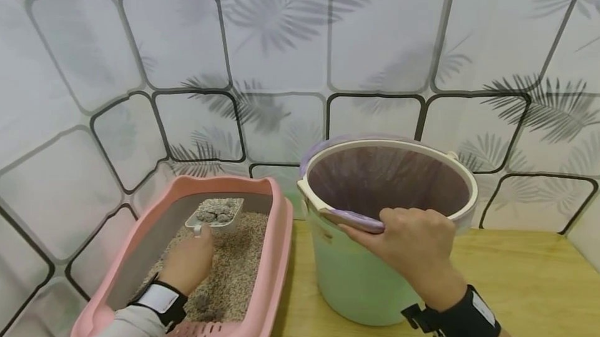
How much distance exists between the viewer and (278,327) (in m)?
0.561

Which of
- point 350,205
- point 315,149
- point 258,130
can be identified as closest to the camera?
point 315,149

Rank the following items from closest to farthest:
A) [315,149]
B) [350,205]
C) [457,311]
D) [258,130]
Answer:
[457,311] < [315,149] < [350,205] < [258,130]

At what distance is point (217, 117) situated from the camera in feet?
2.210

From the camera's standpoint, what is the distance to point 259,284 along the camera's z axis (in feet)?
1.663

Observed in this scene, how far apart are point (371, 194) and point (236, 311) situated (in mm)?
363

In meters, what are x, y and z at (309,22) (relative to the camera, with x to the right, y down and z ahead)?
(0.017, -0.288, 0.539)

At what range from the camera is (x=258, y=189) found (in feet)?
2.375

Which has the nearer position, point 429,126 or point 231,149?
point 429,126

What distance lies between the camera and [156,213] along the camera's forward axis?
67.3 centimetres

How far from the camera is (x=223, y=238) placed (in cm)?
72.9

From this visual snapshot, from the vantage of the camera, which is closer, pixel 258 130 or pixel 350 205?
pixel 350 205

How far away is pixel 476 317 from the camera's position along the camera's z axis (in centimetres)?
31.7

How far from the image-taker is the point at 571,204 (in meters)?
0.693

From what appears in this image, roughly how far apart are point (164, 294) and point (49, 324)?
245 millimetres

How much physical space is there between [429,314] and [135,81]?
68.7cm

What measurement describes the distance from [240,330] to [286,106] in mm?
463

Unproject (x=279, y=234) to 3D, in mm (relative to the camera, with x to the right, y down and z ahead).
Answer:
(-42, 152, 614)

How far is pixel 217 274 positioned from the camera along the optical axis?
0.648m

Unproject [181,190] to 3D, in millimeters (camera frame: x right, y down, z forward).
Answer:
(-282, 58, 707)

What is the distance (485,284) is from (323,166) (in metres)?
0.450

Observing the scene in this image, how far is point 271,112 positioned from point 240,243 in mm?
355

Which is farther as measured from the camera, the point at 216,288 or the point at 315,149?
the point at 216,288
